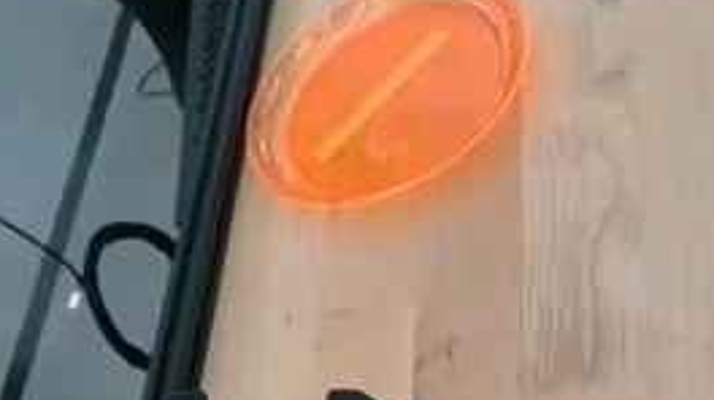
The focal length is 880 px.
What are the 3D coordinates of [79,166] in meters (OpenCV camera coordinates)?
(-0.731, -0.093, 2.250)

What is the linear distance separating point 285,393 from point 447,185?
127mm

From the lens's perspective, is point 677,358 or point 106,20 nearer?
point 677,358

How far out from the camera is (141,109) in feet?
7.460

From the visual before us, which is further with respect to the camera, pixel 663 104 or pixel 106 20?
pixel 106 20

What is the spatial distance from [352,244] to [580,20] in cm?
15.5

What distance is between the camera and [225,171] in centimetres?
51.1

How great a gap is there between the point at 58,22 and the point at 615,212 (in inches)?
105.37

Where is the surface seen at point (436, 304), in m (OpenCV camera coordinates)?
(0.034, 0.047, 0.403)

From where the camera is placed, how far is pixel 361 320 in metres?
0.416

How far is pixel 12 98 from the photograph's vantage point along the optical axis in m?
2.642

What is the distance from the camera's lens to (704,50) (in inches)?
16.50

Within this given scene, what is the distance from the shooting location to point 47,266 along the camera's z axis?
2067mm

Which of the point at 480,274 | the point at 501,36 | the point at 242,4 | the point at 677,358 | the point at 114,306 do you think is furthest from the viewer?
the point at 114,306

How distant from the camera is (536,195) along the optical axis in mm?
413

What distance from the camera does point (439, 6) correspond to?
0.513 metres

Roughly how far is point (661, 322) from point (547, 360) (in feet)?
0.143

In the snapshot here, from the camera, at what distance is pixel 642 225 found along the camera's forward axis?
0.381 meters

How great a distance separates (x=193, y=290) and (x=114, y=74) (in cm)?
209.9

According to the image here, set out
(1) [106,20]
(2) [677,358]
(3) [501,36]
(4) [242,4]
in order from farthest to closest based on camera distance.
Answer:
1. (1) [106,20]
2. (4) [242,4]
3. (3) [501,36]
4. (2) [677,358]

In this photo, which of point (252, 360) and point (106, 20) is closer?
point (252, 360)

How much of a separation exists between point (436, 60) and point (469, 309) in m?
0.155

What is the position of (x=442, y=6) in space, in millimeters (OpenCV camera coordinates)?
(44, -106, 511)
